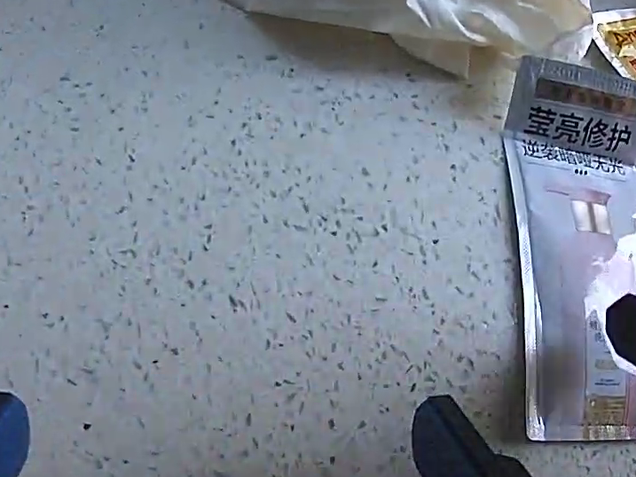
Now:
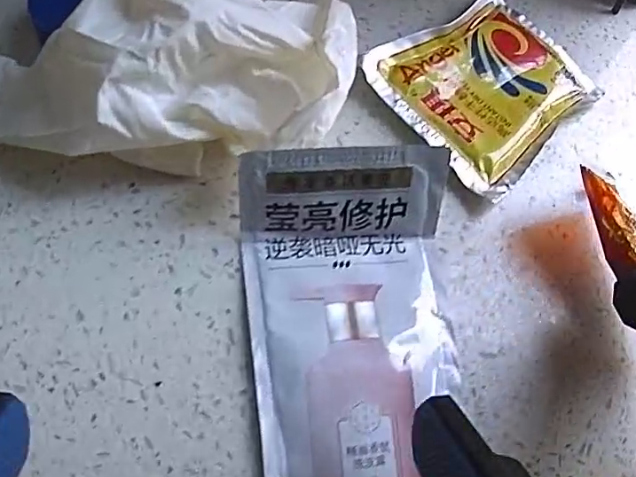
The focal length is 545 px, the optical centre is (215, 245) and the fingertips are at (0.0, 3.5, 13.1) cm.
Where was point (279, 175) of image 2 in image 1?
[547, 82]
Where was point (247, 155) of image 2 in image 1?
[526, 58]
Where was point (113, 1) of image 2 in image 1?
out of view
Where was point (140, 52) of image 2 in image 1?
out of view
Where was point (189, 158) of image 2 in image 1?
[462, 61]
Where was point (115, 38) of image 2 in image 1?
out of view
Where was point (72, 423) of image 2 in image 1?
[353, 266]
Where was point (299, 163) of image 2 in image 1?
[563, 75]
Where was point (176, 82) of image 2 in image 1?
out of view
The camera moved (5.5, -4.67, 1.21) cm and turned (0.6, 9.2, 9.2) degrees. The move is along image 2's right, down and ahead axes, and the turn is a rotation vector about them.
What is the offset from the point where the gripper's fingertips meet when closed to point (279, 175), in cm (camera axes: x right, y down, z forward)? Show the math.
In image 1: (547, 82)
Lens distortion: too large to triangulate
Estimated depth: about 15.0 cm
Right of the camera = (x - centre x) * depth / focal length = (279 - 215) * 15.0 / 545 = 1.8 cm
Down from the camera = (y - centre y) * depth / focal length = (175 - 245) * 15.0 / 545 = -1.9 cm
Offset = (right, down, depth) - fingertips = (1.8, -1.9, 15.0) - (0.0, 3.5, 13.1) = (1.8, -5.4, 1.9) cm
Between the fingers? no
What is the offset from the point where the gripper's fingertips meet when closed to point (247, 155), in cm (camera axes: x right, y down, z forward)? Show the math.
In image 1: (526, 58)
Lens distortion: too large to triangulate
Estimated depth: about 14.7 cm
Right of the camera = (x - centre x) * depth / focal length = (247 - 215) * 14.7 / 545 = 0.9 cm
Down from the camera = (y - centre y) * depth / focal length = (155 - 245) * 14.7 / 545 = -2.4 cm
Offset = (right, down, depth) - fingertips = (0.9, -2.4, 14.7) - (0.0, 3.5, 13.1) = (0.9, -5.9, 1.6) cm
Between the fingers? no
